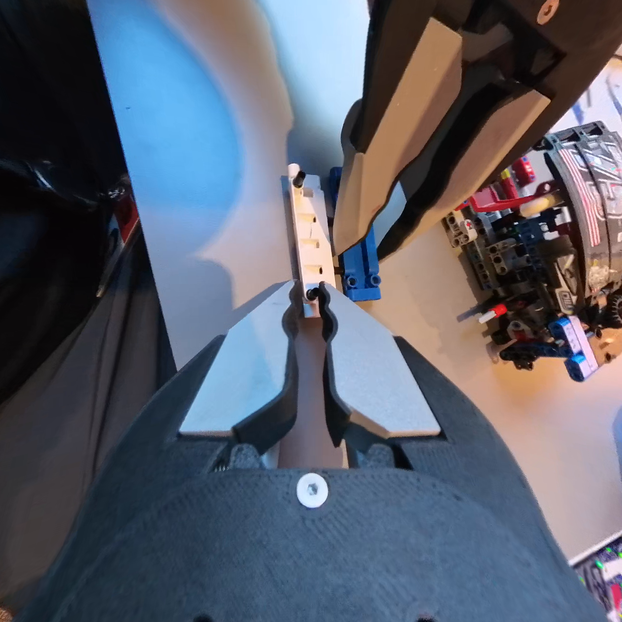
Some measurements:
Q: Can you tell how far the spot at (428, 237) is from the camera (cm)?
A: 19.7 cm
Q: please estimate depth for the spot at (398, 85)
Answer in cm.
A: 9.0 cm
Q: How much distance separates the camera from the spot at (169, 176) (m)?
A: 0.146 m
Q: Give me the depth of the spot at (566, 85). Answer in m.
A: 0.103 m
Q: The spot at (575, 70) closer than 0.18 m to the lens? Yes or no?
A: yes
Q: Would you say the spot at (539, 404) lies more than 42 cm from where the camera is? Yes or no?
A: no
